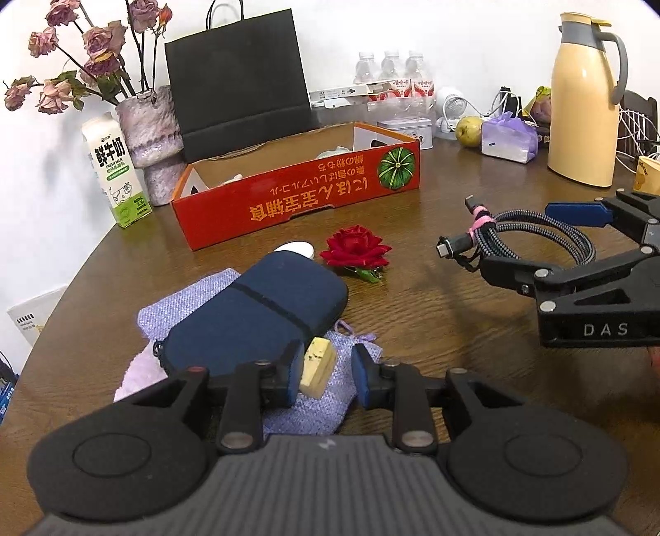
camera depth of the spot at x=578, y=378 ... 14.2 centimetres.
the spot at x=426, y=408–the spot at x=372, y=153 distance ... 34.3 centimetres.
far object the spot at x=544, y=394 vs the spot at x=426, y=408 ... The spot at x=544, y=394.
lens-to-spot at x=229, y=322 distance ... 16.8 centimetres.
farther object (the spot at x=90, y=257 | the spot at x=372, y=153) ... The spot at x=90, y=257.
the spot at x=210, y=119 z-depth ... 49.1 centimetres.
